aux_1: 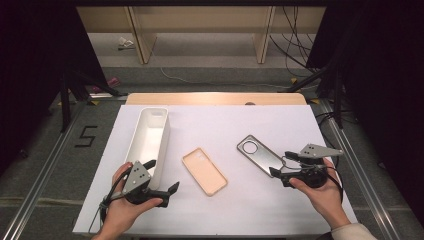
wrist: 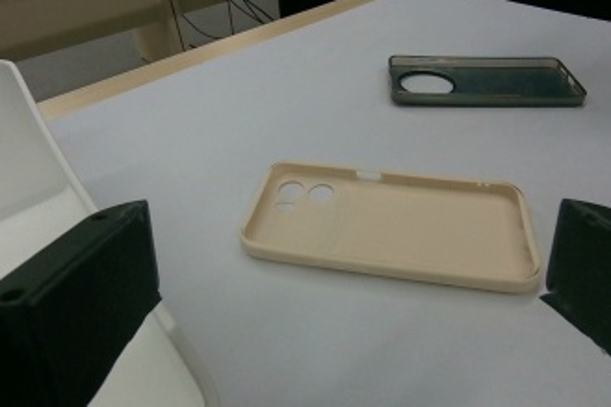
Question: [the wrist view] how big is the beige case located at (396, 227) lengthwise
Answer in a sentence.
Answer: It comes to about 174 millimetres.

